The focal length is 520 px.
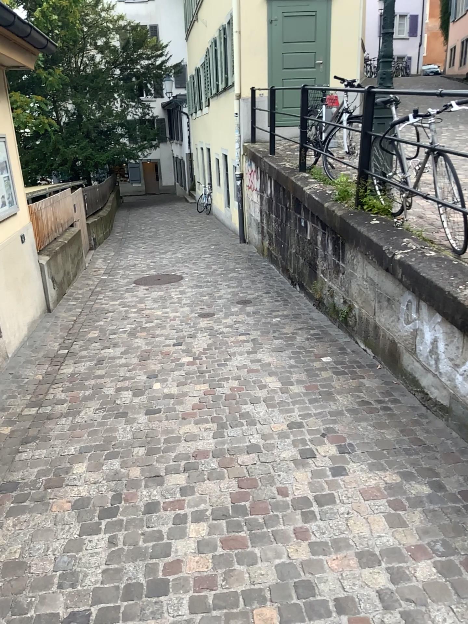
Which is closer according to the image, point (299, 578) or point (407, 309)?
point (299, 578)

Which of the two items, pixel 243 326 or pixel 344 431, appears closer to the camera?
pixel 344 431

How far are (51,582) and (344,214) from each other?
10.9 feet

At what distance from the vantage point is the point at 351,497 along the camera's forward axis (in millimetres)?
2449

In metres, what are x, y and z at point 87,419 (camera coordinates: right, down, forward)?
(-0.94, 0.74, 3.37)

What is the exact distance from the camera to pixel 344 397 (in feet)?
11.4

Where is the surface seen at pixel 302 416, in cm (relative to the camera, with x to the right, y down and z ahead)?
(43, 70, 325)

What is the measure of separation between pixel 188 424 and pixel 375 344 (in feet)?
5.48

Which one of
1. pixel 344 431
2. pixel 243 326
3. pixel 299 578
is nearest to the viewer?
pixel 299 578

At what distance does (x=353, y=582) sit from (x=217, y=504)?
0.74m

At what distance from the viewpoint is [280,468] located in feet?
8.93

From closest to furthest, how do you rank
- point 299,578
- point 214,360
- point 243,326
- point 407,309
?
point 299,578 < point 407,309 < point 214,360 < point 243,326

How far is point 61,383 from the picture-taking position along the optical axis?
157 inches

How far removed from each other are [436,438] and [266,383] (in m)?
1.28

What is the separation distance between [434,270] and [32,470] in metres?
2.55

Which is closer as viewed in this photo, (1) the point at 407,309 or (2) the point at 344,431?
(2) the point at 344,431

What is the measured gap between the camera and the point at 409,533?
7.19 feet

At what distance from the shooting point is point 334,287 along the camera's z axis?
15.9ft

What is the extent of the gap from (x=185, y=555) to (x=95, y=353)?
105 inches

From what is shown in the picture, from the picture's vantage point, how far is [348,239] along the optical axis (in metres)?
4.19

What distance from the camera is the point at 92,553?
2.20m

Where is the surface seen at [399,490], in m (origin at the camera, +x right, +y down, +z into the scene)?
(0.80, 0.88, 2.48)

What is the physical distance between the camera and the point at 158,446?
3.01m
